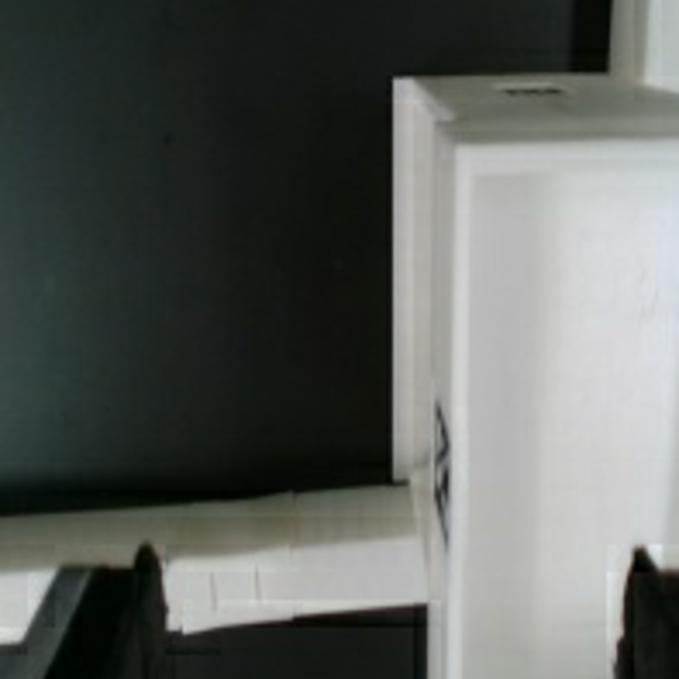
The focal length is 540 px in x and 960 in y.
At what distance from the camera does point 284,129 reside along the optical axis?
0.245 metres

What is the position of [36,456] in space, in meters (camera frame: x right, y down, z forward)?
(-0.146, 0.032, 0.270)

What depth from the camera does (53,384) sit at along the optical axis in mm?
264

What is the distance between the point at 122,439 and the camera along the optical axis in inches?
10.65

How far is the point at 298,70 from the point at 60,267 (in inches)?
4.70

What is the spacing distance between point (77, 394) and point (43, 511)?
0.040 m

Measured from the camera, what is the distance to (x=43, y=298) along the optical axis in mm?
257

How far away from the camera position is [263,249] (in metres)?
0.255

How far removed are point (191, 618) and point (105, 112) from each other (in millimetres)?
134

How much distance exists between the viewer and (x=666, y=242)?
162mm

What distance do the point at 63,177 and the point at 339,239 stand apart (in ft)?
0.403

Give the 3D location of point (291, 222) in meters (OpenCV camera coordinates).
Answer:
(-0.022, -0.031, 0.253)

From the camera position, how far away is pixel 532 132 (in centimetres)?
14.7

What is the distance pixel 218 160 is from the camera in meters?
0.247

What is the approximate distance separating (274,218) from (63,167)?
0.302 ft

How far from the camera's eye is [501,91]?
8.20 inches

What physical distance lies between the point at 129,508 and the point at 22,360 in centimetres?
6.2

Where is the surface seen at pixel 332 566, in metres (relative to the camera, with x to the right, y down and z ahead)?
(-0.003, 0.060, 0.256)
